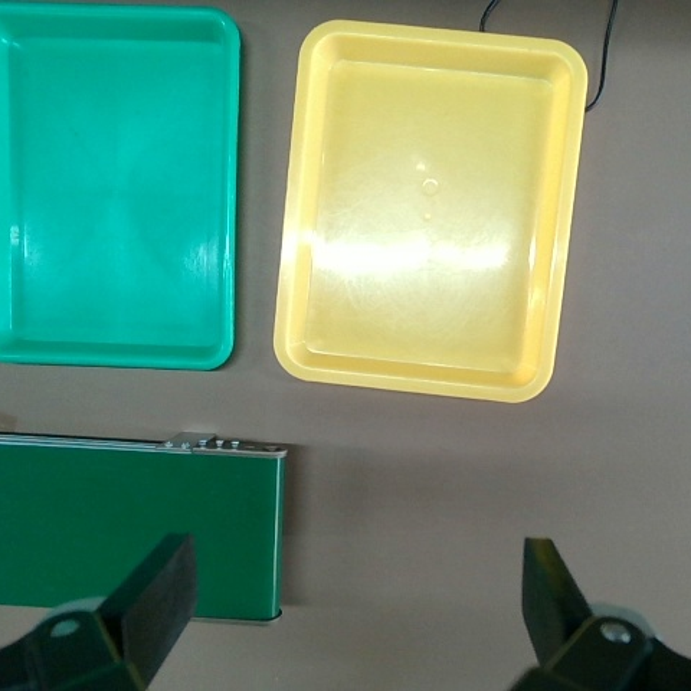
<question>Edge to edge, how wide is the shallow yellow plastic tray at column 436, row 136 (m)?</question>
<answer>It measures about 0.261m.</answer>
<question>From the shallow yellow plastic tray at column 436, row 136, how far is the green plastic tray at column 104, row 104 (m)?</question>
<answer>About 0.327m, straight-line.</answer>
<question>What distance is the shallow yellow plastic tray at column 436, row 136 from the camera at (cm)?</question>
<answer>It's roughly 53.6cm from the lens.</answer>
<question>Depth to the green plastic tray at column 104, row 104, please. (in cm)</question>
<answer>I'd estimate 54.0cm.</answer>
